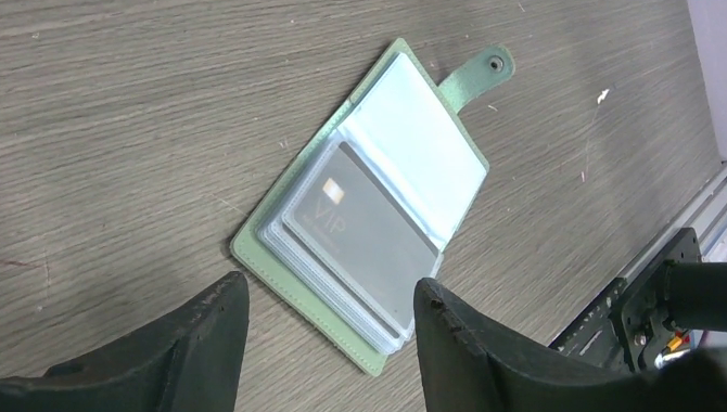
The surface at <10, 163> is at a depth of 0.154 m.
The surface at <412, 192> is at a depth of 0.256 m.
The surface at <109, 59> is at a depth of 0.178 m.
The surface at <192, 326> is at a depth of 0.095 m.
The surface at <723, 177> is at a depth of 0.628 m.
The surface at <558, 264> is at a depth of 0.363 m.
